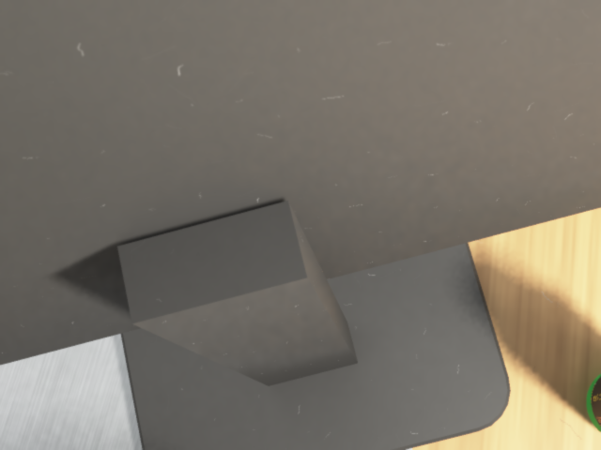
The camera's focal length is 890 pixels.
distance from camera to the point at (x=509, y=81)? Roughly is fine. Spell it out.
twenty-three centimetres
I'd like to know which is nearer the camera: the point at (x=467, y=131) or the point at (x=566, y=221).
the point at (x=467, y=131)
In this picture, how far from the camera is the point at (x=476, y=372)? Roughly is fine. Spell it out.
fifty-two centimetres
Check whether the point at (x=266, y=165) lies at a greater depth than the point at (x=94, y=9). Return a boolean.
true
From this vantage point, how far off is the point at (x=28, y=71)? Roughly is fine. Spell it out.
seventeen centimetres
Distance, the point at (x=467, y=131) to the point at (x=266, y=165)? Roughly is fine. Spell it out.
six centimetres
